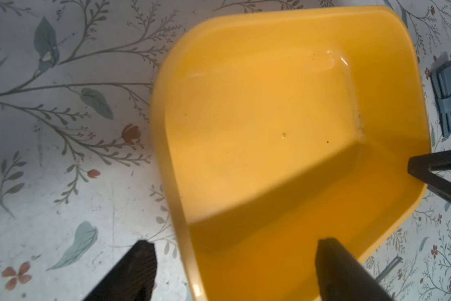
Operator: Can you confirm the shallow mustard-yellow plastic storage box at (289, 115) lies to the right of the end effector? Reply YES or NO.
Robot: YES
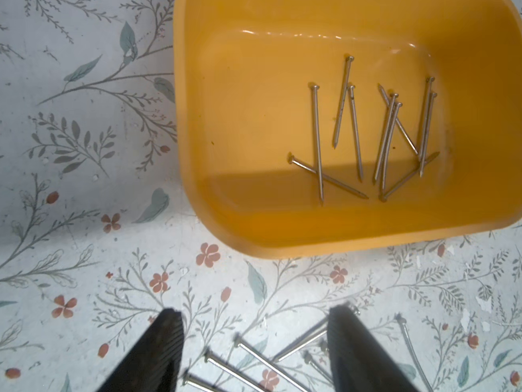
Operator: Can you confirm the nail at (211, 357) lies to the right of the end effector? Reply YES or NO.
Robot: NO
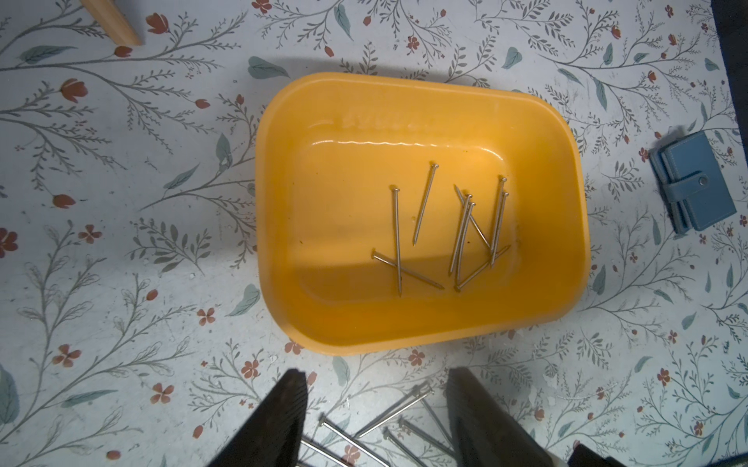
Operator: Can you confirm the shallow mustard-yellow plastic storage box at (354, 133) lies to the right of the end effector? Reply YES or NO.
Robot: NO
